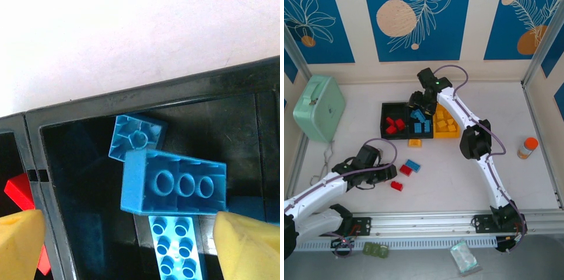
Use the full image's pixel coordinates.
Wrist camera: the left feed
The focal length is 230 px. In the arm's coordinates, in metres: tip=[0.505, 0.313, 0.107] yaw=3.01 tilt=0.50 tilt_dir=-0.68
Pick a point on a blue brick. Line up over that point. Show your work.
Blue brick: pixel (174, 186)
Going straight down, the gripper lands at: (156, 190)
Offset right in the image ≈ 0.008 m
Offset up in the image ≈ 0.000 m
Image right, in the arm's axes = (cos(yaw), sin(yaw)) = (cos(3.01), sin(3.01)) = (-0.991, 0.131)
Image up, in the arm's axes = (-sin(yaw), cos(yaw)) = (-0.131, -0.991)
Move = offset right · image right + offset up · image up = 0.008 · (-0.991, 0.131) + 0.000 · (-0.131, -0.991) = (-0.008, 0.001) m
Target = tip + move = (0.505, 0.313) + (-0.008, 0.001) = (0.497, 0.314) m
Distance to move = √((-0.008)² + 0.001²) = 0.008 m
Lined up before the move (within 0.02 m)? 0.008 < 0.02, so yes
